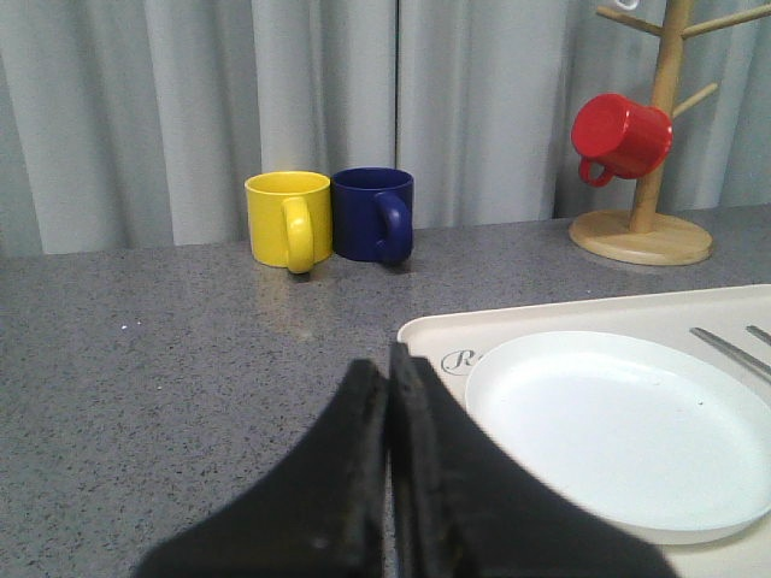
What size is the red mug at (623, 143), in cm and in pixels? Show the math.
Physical size ≈ 8.8 cm
Edges: (612, 92), (632, 178)
Apparent size = √((632 − 612)² + (178 − 92)²) = 88 px
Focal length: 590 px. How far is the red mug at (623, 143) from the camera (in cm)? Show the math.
Depth = focal length × physical size ÷ apparent size = 590 × 8.8 ÷ 88 = 59.0 cm
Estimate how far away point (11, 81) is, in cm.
58.1
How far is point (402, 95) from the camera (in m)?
0.650
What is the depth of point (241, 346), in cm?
47.3
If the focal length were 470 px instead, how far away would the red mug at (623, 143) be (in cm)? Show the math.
Depth = focal length × physical size ÷ apparent size = 470 × 8.8 ÷ 88 = 47.0 cm
